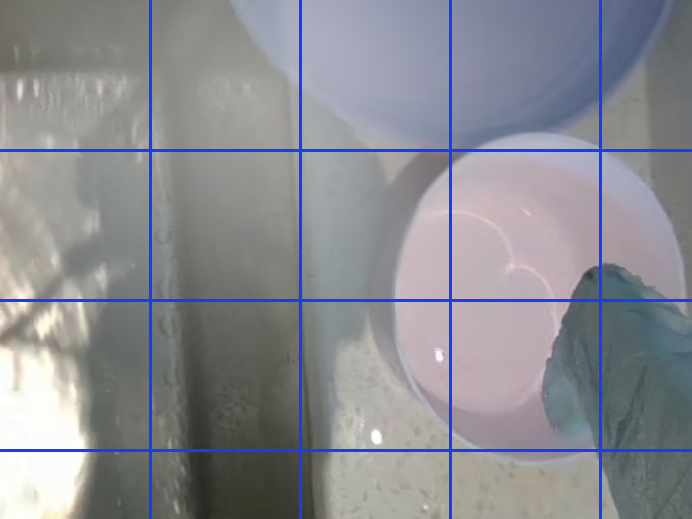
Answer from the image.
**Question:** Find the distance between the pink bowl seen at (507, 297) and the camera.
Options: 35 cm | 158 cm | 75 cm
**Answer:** 35 cm

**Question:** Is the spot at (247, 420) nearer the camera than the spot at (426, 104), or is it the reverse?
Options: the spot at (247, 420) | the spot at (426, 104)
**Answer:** the spot at (426, 104)

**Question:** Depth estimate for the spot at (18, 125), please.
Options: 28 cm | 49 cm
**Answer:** 49 cm

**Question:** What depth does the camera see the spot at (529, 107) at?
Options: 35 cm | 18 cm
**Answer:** 35 cm

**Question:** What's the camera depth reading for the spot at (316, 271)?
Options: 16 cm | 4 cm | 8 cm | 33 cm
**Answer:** 33 cm

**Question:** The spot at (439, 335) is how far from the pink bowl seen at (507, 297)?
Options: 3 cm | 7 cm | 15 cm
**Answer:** 3 cm

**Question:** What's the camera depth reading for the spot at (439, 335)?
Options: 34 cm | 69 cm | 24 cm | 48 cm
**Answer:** 34 cm

